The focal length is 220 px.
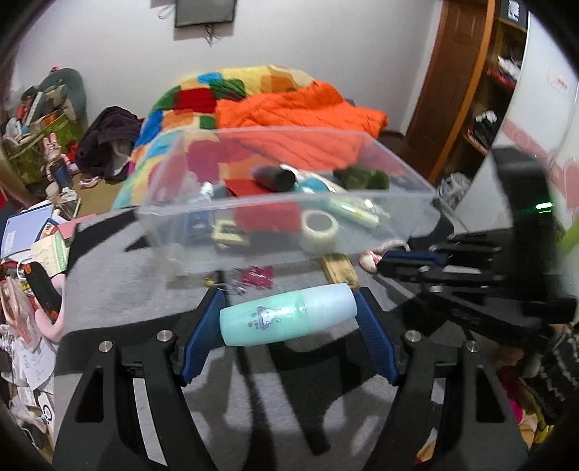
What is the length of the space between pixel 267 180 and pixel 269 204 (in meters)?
0.096

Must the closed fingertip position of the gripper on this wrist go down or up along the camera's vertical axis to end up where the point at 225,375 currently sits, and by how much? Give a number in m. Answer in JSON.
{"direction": "down", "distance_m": 0.061}

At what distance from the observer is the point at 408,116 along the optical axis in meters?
1.997

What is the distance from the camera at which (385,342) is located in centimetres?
7.2

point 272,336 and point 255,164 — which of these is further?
point 255,164

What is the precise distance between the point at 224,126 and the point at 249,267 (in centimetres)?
50.8

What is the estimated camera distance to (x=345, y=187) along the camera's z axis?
27.5 centimetres

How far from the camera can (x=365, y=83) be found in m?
1.625

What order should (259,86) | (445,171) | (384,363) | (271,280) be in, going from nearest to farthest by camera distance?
(384,363), (271,280), (259,86), (445,171)

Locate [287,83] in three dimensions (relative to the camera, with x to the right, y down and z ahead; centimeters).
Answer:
(-1.1, -60.8, 75.0)

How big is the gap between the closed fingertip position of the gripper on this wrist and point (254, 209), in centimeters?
5.7

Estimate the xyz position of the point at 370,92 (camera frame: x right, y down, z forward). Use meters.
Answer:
(0.772, -1.351, 1.715)

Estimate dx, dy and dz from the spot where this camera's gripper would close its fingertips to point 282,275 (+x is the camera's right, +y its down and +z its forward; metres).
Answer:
(-0.006, 0.001, 0.060)

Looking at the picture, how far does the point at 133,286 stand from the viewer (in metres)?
0.156

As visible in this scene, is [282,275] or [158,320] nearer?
[158,320]

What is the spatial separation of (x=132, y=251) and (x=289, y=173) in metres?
0.175

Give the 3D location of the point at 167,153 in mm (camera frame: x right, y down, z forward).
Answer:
(-118, -77, 182)

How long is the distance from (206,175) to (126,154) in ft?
2.262

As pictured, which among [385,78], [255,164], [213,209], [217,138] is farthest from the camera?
[385,78]

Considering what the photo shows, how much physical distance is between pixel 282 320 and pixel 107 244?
21.4cm

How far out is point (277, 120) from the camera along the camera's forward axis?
0.515 metres

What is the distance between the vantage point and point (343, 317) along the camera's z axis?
4.27 inches

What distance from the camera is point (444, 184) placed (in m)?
1.300

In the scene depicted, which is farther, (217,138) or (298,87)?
(298,87)

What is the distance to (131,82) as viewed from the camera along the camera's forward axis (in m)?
0.994

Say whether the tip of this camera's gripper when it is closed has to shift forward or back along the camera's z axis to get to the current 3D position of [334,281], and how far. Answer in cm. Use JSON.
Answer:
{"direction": "forward", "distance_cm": 5.1}

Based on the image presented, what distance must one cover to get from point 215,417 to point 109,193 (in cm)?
83.7
